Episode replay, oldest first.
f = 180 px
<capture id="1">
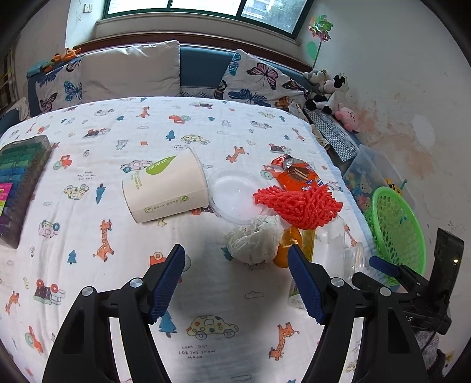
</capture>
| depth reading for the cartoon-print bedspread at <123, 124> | 28.5 centimeters |
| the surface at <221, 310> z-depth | 16.4 centimeters |
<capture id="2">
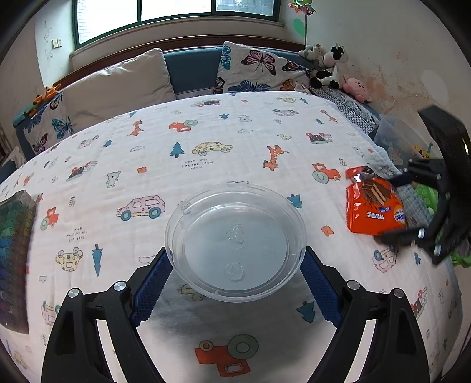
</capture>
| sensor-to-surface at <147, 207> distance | 16.5 centimeters |
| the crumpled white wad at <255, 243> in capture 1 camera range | 17.0 centimeters |
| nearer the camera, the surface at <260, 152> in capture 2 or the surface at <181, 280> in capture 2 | The surface at <181, 280> in capture 2 |
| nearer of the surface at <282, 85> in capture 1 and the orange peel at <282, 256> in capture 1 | The orange peel at <282, 256> in capture 1 |
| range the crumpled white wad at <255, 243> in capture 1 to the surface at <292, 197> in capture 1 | 7.1 centimeters |
